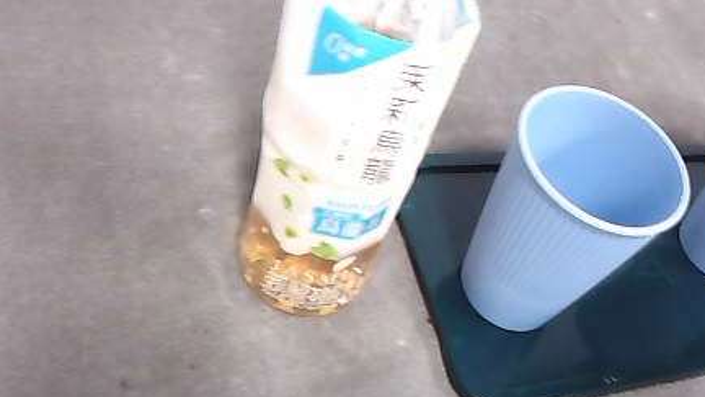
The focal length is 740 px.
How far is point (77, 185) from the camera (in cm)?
35.9
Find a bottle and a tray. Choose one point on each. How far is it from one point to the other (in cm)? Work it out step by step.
Bottle: pixel (379, 30), depth: about 23.8 cm
Tray: pixel (658, 324), depth: about 42.6 cm
Difference in the image plane: about 17.3 cm
Depth difference = 42.6 - 23.8 = 18.8 cm
Distance = sqrt(difference in the image plane^2 + depth difference^2) = sqrt(17.3^2 + 18.8^2) = 25.5 cm
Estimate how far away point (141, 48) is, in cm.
41.4
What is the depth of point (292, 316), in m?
0.36
